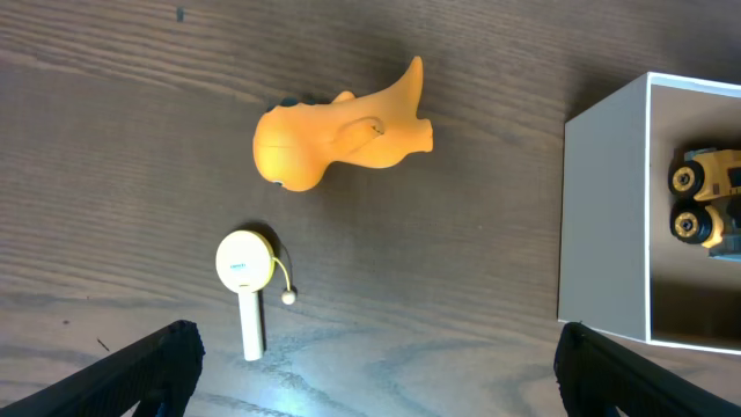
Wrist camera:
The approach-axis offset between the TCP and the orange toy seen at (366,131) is 0.188 m.
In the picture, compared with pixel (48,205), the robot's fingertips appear lower.
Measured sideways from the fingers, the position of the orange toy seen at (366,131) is 0.005 m left.
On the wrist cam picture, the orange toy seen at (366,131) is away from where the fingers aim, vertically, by 0.005 m up.
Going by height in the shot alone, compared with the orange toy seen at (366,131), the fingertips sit lower.
